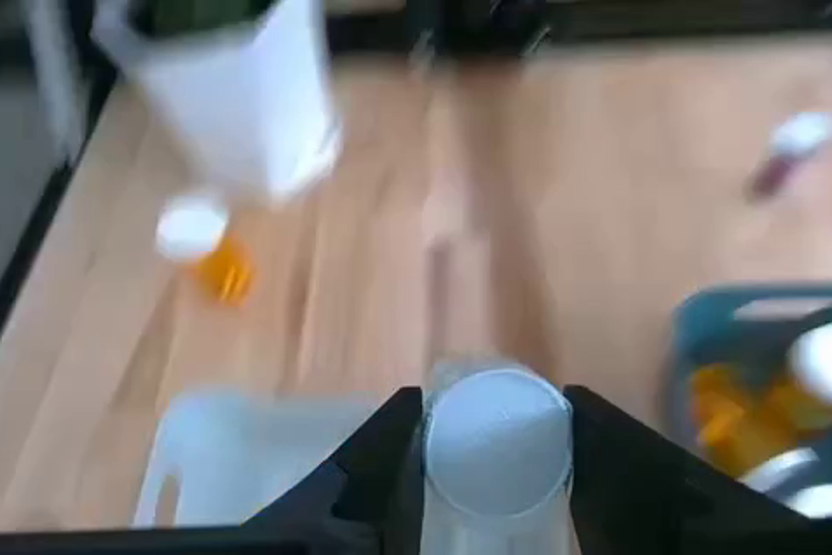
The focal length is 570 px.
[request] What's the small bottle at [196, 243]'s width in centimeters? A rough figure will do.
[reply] 4 centimeters
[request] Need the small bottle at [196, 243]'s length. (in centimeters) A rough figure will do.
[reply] 7 centimeters
